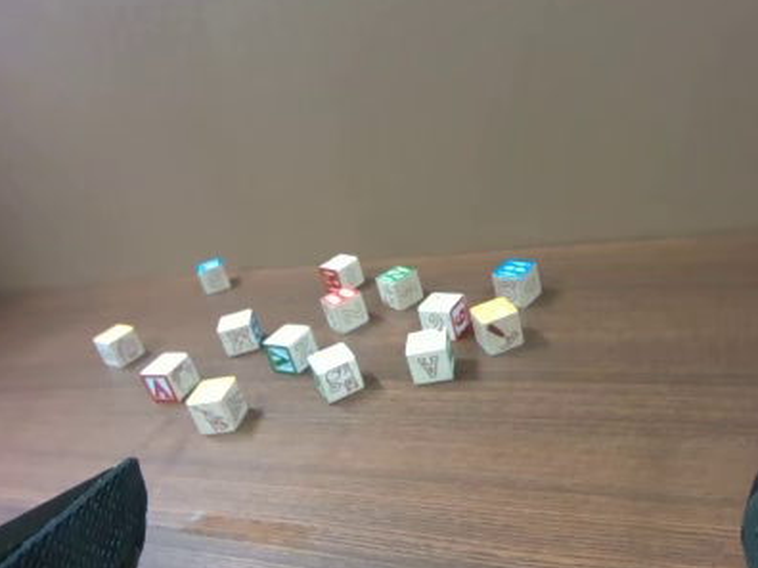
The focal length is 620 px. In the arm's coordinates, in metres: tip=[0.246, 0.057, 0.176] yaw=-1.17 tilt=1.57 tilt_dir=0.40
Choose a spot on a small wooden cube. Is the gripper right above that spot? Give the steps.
Small wooden cube: pixel (215, 400)
Where the gripper would land: below the image
Offset right in the image ≈ -0.207 m
Offset up in the image ≈ 0.297 m
Image right, in the arm's axes = (cos(yaw), sin(yaw)) = (cos(-1.17), sin(-1.17)) = (0.390, -0.921)
Image up, in the arm's axes = (-sin(yaw), cos(yaw)) = (0.921, 0.390)
Move = offset right * image right + offset up * image up = -0.207 * (0.390, -0.921) + 0.297 * (0.921, 0.390) = (0.193, 0.306) m
New position = tip + move = (0.246, 0.057) + (0.193, 0.306) = (0.439, 0.363) m
Length of the move = sqrt(0.193^2 + 0.306^2) = 0.362 m
Lined up (within 0.02 m)? 0.362 >= 0.02, so no
